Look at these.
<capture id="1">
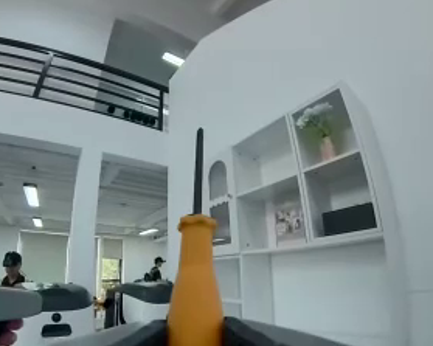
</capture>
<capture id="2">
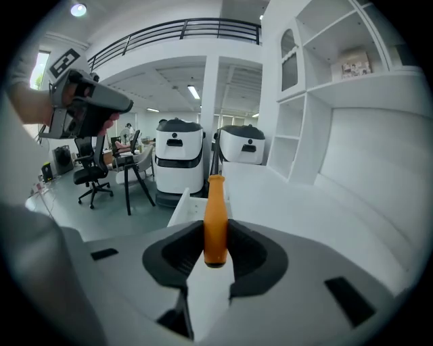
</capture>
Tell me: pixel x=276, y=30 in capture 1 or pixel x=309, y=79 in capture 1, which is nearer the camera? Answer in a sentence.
Of pixel x=276, y=30 in capture 1 and pixel x=309, y=79 in capture 1, the lower depth value goes to pixel x=309, y=79 in capture 1.
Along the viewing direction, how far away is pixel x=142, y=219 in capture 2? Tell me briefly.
Pixel x=142, y=219 in capture 2 sits 0.98 meters from the camera.
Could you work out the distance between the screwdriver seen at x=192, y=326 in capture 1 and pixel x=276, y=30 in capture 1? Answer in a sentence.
The actual distance between the screwdriver seen at x=192, y=326 in capture 1 and pixel x=276, y=30 in capture 1 is close to 1.99 meters.
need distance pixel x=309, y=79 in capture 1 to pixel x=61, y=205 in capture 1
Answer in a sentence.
Measured in 3D, the distance from pixel x=309, y=79 in capture 1 to pixel x=61, y=205 in capture 1 is 4.68 meters.
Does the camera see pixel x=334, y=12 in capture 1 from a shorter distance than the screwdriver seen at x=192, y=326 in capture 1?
no
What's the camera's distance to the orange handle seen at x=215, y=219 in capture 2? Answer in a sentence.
Measured from the camera, the orange handle seen at x=215, y=219 in capture 2 is 0.10 meters away.
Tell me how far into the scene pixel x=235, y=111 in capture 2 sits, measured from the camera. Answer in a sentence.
Pixel x=235, y=111 in capture 2 lies at roughly 3.99 meters from the camera.
